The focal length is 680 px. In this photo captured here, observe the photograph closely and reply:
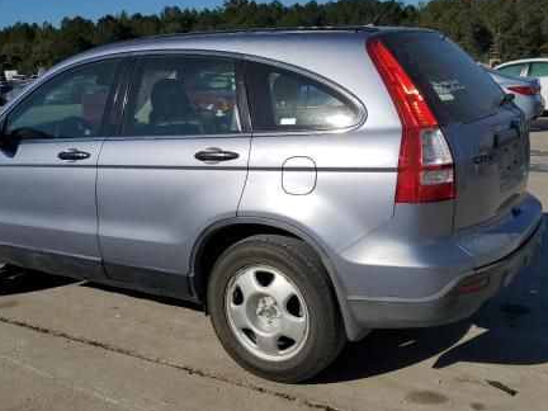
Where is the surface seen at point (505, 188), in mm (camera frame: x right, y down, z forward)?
(1166, -85, 3530)

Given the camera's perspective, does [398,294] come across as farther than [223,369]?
No

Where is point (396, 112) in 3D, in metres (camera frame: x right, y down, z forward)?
(0.55, -0.42, 3.11)

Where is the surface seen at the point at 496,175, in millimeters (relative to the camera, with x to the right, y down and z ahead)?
(1088, -145, 3425)

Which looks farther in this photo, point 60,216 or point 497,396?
point 60,216

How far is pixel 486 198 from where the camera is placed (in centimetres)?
332

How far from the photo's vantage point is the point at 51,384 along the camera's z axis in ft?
11.7

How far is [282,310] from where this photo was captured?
3.38m

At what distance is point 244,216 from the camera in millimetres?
3368

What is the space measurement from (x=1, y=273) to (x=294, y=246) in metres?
3.21

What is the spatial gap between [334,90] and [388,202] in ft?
2.02

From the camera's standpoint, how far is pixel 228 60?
3632 mm

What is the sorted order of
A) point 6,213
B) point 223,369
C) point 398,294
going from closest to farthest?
point 398,294, point 223,369, point 6,213

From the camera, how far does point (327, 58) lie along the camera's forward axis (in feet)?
10.9

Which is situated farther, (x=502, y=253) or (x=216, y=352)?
(x=216, y=352)

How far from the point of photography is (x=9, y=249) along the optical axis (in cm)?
458

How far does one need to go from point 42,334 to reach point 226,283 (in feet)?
4.90

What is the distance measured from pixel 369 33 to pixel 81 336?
248cm

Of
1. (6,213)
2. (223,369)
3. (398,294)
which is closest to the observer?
(398,294)

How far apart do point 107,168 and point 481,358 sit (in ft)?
7.74

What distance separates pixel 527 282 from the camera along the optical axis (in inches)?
197

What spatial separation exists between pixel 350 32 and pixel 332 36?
0.32 ft

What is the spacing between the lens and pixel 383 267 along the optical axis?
308 centimetres
